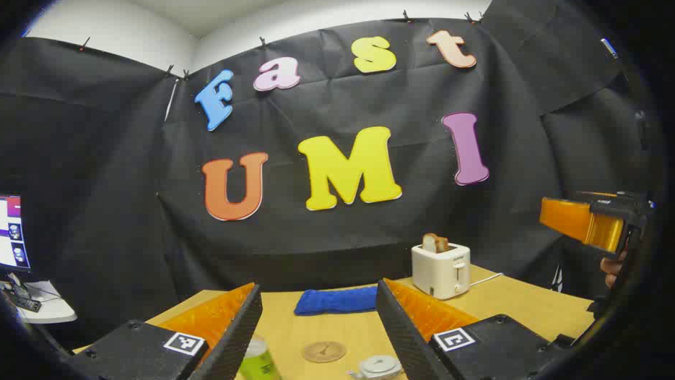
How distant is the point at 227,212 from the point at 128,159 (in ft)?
1.783

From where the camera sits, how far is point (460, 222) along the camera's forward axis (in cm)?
74.8

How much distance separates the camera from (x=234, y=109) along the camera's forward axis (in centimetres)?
87.8

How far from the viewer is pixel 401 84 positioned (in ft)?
2.646

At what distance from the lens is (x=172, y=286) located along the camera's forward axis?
2.388 feet

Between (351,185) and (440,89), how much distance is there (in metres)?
0.574

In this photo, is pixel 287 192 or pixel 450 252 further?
pixel 287 192

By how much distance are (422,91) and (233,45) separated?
1414mm

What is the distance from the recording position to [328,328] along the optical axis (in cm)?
46.8

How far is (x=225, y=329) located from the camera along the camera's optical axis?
8.1cm

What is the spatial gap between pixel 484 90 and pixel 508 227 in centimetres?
62.1

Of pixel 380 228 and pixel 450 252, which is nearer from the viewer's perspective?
pixel 450 252

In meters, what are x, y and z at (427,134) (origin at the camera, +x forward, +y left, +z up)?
(0.769, -0.326, 0.224)

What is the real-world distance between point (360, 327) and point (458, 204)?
1.838 ft

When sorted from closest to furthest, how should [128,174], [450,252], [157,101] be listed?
[450,252], [128,174], [157,101]

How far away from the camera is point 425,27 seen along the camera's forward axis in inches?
32.30

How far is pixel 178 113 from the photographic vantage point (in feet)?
2.951

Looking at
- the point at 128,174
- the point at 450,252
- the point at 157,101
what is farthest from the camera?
the point at 157,101

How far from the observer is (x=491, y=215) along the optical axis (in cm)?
70.9

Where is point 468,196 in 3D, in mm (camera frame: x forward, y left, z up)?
(740, -477, -25)

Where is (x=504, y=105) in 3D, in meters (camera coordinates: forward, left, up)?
(0.743, -0.732, 0.405)

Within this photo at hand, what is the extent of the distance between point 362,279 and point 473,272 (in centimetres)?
39.4

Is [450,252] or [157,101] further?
[157,101]
